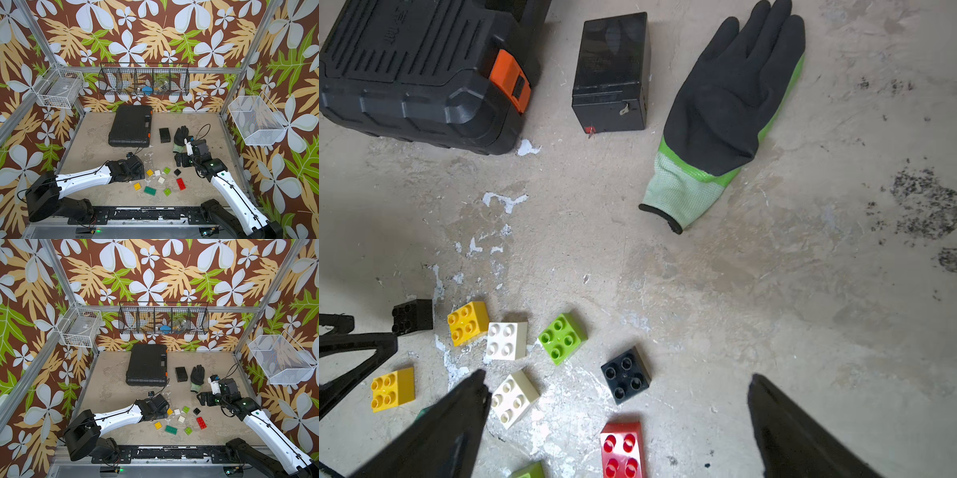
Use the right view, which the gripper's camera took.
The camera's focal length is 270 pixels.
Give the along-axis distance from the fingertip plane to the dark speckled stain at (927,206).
14.9cm from the fingertips.
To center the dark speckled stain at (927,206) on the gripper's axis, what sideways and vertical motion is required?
Translate 25.9cm to the right and 1.0cm up.
